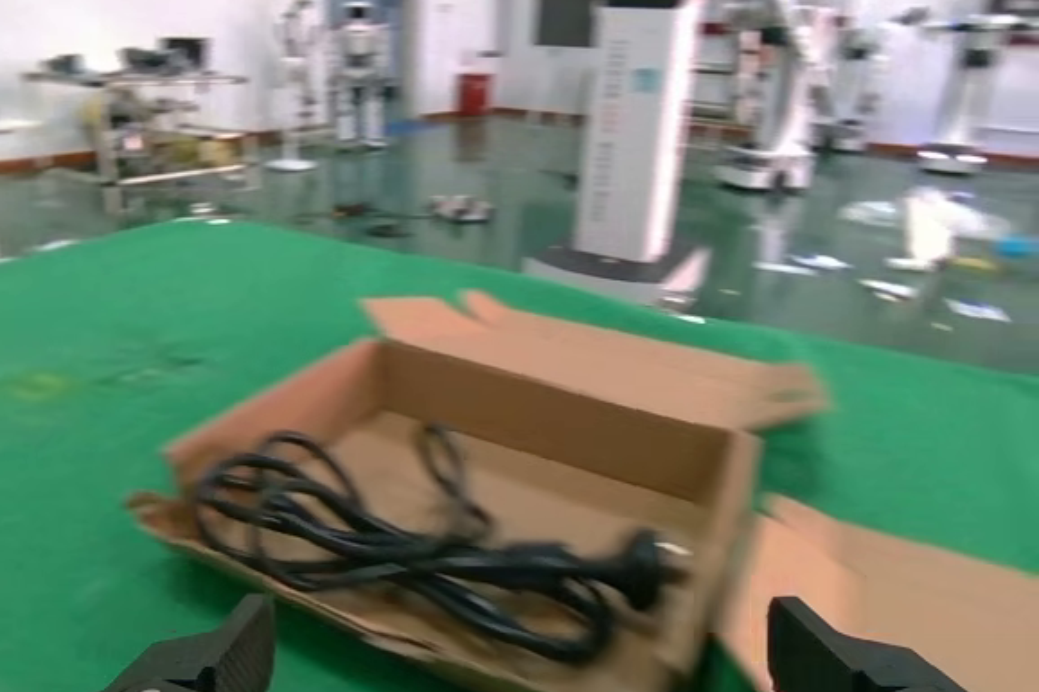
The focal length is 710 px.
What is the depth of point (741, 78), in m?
2.910
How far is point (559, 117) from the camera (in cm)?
704.1
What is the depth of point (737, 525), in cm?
32.0
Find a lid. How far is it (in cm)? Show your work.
Location: (662, 378)
Edge pixels: (366, 308), (818, 410)
Apparent size = √((818 - 366)² + (410 - 308)²) = 463 px
Real size ≈ 30.8 cm
Distance = focal length · real size / apparent size = 710 · 30.8 / 463 = 47.2 cm
